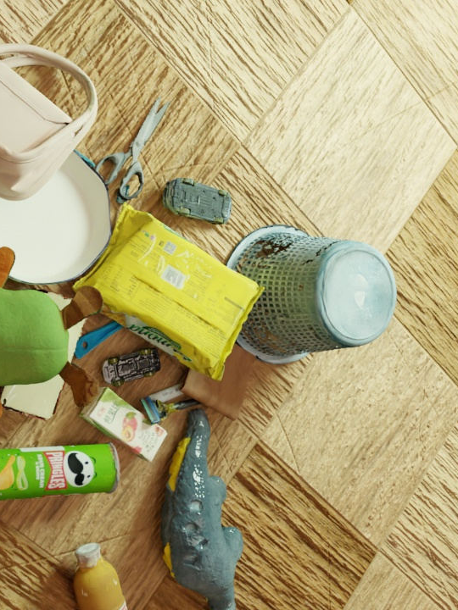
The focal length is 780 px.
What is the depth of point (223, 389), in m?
1.18
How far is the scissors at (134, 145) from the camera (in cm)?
113.4
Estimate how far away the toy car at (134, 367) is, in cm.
113.0
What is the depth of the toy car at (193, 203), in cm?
117.5
